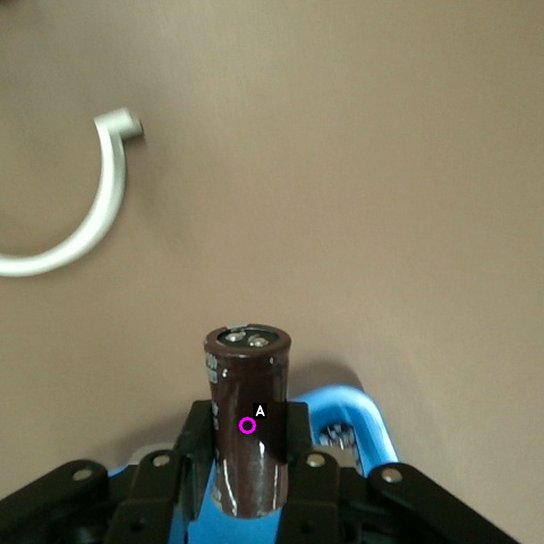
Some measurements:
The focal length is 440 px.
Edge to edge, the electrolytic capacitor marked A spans 2.5 cm.
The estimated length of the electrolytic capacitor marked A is 6.6 cm.
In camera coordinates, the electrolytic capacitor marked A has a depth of 14.2 cm.
